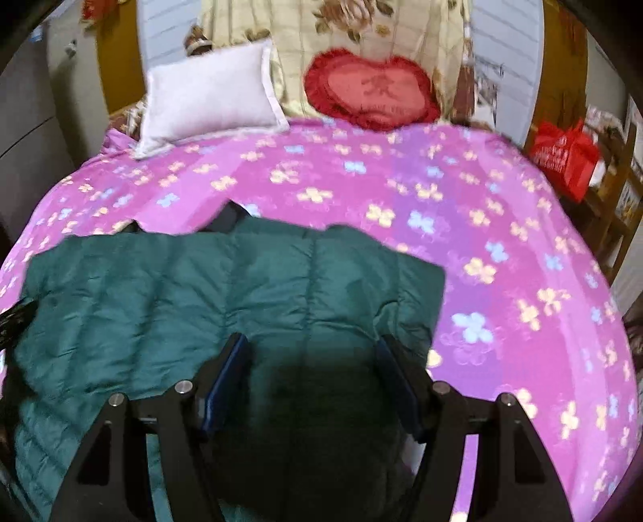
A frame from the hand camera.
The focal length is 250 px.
depth at the jacket @ (180, 289) (mm): 138
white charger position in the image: no white charger in view
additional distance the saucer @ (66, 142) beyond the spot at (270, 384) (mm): no saucer in view
sensor-to-spot at (363, 163) distance (mm): 385
